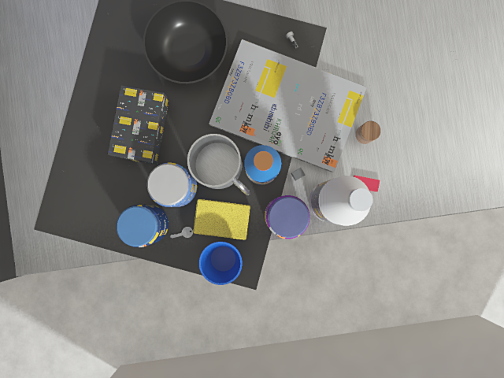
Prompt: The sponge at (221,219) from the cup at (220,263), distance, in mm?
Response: Best guess: 89 mm.

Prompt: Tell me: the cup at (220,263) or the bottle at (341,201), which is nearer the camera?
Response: I'd say the bottle.

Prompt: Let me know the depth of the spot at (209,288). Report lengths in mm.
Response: 1646 mm or so.

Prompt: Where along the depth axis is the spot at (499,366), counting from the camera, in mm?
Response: Roughly 1180 mm from the viewpoint.

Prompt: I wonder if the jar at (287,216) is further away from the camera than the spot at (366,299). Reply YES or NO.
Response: NO

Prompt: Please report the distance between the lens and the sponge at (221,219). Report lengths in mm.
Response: The depth is 970 mm.

